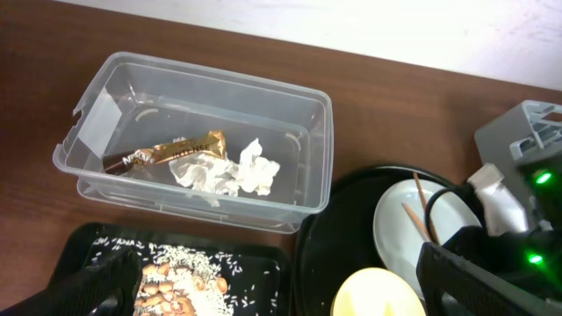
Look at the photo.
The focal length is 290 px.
gripper to the shallow black tray at (258,258): go left or go right? Reply in plain English.
Confirmed: left.
Fingertips to the plate at (399,240), what's the distance? Reply in plain English.
Roughly 39.9cm.
Is the gripper more to the left than the gold-brown wrapper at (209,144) is? (Y/N)
N
